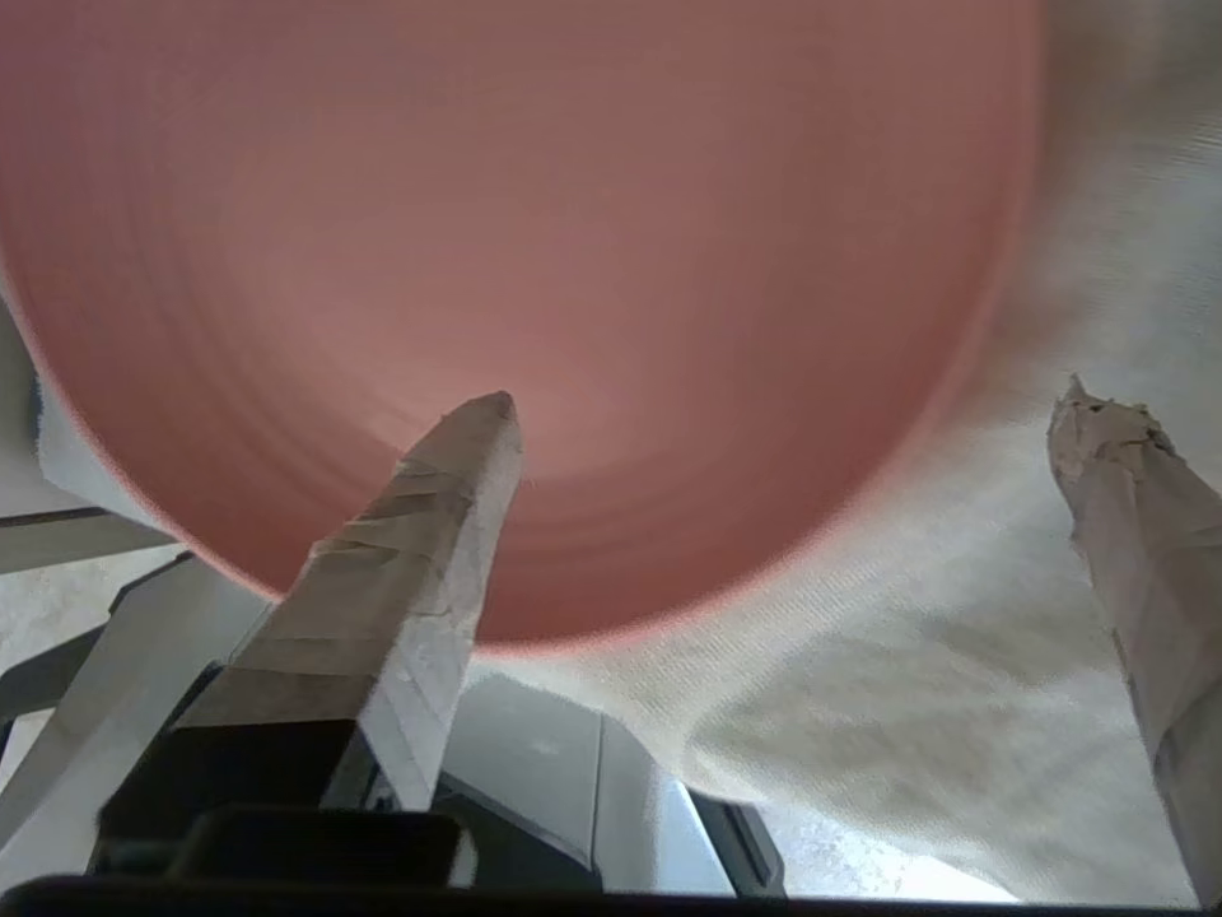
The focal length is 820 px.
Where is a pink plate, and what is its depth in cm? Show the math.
Pixel: (646, 212)
Edges: (23, 324), (985, 324)
Size in pixels = 985 − 23 = 962 px
Physical size ≈ 18.3 cm
Depth = focal length × physical size ÷ size in pixels = 820 × 18.3 ÷ 962 = 15.6 cm
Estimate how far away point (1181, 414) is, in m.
0.147
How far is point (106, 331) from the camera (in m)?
0.167
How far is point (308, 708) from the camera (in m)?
0.072
